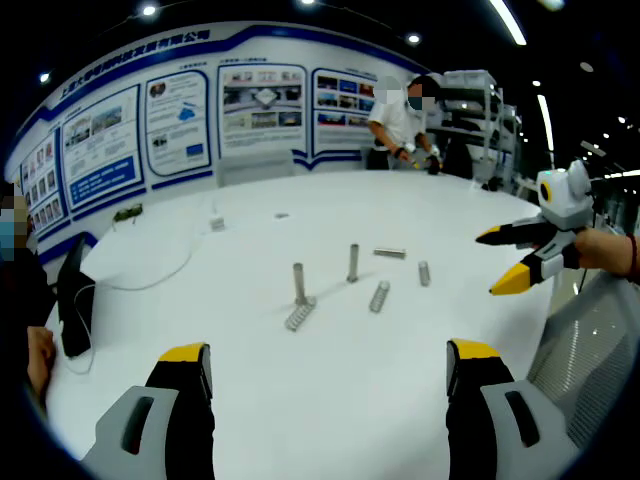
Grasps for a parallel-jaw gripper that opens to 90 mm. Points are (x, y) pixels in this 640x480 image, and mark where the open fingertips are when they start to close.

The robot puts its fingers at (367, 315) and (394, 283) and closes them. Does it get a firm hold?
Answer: Yes

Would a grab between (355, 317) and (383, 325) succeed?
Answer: No

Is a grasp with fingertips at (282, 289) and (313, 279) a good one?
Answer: Yes

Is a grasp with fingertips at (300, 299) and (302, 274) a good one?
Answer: Yes

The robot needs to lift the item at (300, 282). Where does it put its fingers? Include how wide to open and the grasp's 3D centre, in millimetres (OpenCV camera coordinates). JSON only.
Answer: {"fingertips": [[291, 293], [306, 278]], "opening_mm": 34, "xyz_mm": [-32, 50, 258]}

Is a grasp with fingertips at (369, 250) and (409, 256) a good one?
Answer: Yes

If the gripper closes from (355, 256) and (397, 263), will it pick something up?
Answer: No

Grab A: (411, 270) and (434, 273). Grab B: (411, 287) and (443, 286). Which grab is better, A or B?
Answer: A

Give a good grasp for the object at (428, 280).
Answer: [[412, 273], [433, 275]]

